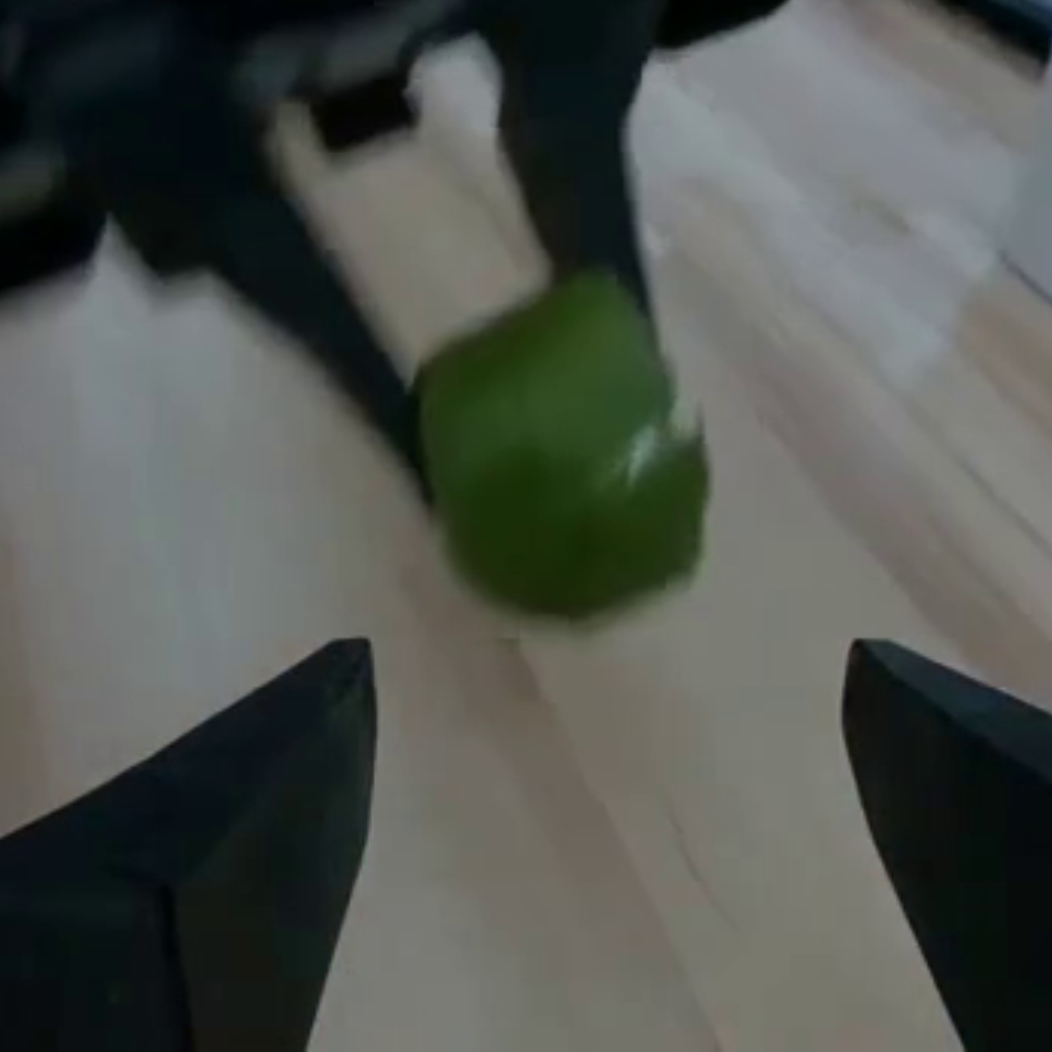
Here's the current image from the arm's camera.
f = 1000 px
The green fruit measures 0.038 m across.
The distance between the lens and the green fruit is 0.135 m.
